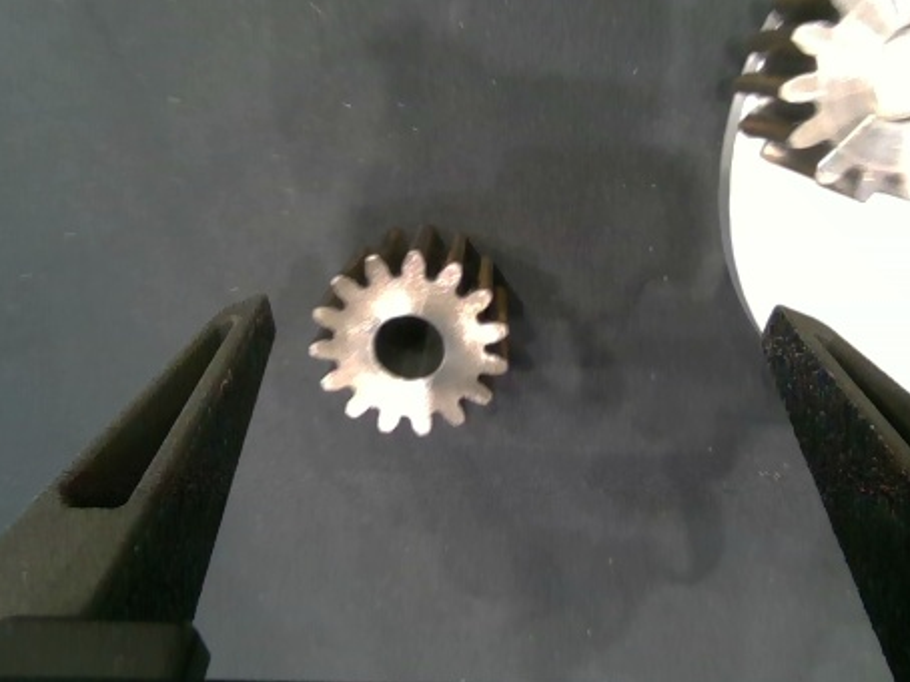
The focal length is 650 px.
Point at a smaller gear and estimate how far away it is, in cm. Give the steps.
Pixel: (411, 342)
Edge pixels: (320, 326), (506, 336)
Size in pixels = √((506 - 320)² + (336 - 326)²) = 186 px
Real size ≈ 3.9 cm
Depth = focal length × real size / size in pixels = 650 × 3.9 / 186 = 13.6 cm
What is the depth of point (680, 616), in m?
0.199
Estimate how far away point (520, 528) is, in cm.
18.9
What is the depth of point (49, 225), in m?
0.160
